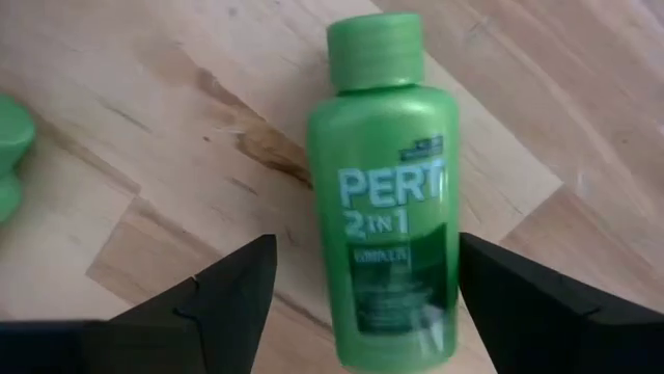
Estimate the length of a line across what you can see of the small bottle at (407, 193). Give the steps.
Physical span ~ 3.6 cm
Endpoints: (315, 193), (458, 193)
Span in the image = 458 - 315 = 143 px
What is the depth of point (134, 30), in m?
0.095
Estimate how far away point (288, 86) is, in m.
0.097
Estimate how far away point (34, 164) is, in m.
0.109
